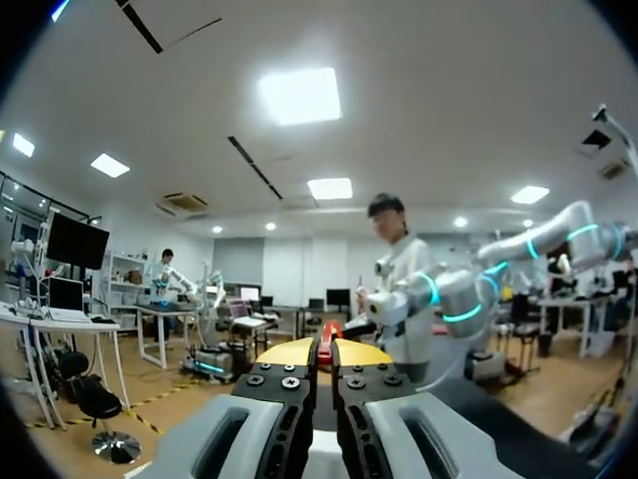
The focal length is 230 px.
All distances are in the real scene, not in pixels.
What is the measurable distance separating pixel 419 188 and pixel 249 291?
4.282m

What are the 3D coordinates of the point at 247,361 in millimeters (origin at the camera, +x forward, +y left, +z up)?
(2482, 906, -1523)

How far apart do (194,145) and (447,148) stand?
291.2 cm

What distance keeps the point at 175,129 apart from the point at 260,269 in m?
3.913

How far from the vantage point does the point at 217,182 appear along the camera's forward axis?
10.178ft

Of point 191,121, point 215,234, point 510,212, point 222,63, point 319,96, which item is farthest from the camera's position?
point 215,234

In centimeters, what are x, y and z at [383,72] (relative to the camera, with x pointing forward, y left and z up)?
(135.6, -47.8, 127.3)

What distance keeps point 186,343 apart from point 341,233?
400.5 cm

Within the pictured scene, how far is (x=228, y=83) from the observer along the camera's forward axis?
4.686 ft

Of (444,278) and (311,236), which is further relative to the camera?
(311,236)

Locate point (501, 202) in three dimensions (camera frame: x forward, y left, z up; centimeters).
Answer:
(342.6, -358.9, 74.2)

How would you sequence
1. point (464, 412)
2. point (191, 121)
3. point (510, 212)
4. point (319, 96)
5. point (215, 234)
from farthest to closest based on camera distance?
1. point (215, 234)
2. point (510, 212)
3. point (191, 121)
4. point (319, 96)
5. point (464, 412)

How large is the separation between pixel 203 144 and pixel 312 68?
59.88 inches

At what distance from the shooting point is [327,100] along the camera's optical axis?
163.2cm

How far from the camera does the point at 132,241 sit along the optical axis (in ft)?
11.680

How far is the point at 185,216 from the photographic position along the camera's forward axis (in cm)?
440.4

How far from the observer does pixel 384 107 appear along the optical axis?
174.0 cm

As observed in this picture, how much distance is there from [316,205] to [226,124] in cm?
240.8

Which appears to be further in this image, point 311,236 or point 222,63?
point 311,236

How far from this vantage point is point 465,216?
394.5 cm

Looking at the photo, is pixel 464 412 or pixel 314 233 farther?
pixel 314 233

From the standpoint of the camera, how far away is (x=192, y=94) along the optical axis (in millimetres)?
1465

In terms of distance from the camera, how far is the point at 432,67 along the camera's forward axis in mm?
1204
